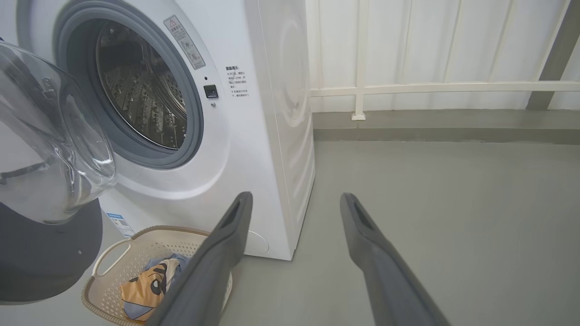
Q: Estimate the distance from the camera to pixel x=157, y=208.
A: 607 millimetres from the camera.
Q: How much distance separates the camera from pixel x=292, y=143?
A: It's roughly 555 millimetres from the lens.
Q: Tell me by how much pixel x=376, y=165 is farther from the camera than pixel x=461, y=306.
A: About 507 millimetres.
Q: Can you measure pixel x=461, y=306 to pixel x=321, y=201?
A: Roughly 480 millimetres in a straight line.
